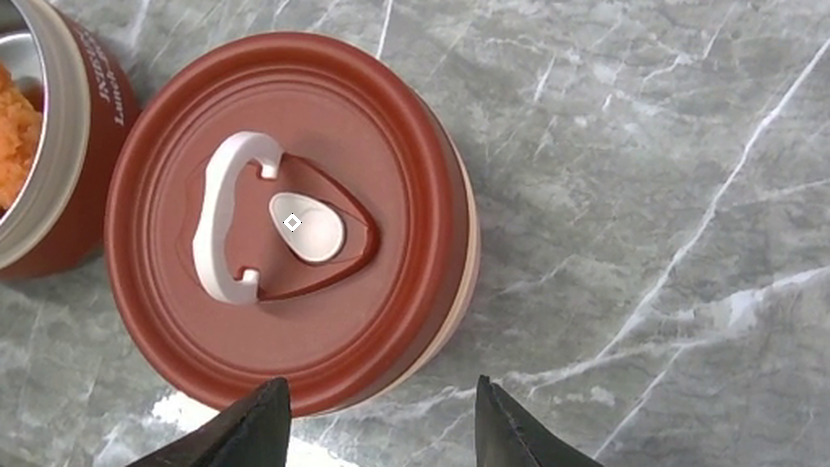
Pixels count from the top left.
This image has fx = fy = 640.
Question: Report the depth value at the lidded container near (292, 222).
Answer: 0.180 meters

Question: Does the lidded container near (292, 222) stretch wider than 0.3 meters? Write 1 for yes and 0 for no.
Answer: 0

